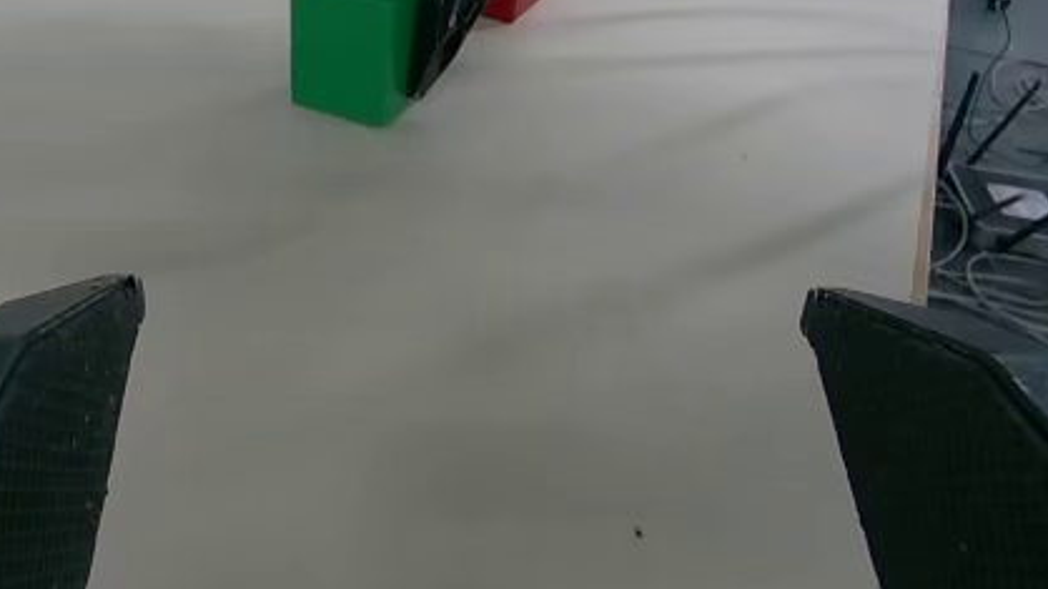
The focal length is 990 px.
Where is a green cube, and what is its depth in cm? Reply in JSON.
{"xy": [359, 31], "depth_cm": 26.9}
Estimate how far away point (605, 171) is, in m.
0.27
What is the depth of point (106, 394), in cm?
9.0
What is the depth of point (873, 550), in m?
0.09
